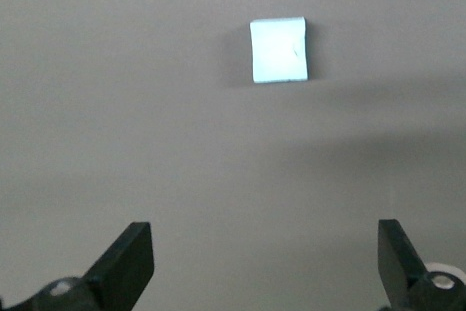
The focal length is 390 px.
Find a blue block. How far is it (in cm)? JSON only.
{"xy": [279, 50], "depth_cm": 40.8}
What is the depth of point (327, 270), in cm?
52.4
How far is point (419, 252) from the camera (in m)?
0.515
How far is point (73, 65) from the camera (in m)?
0.466
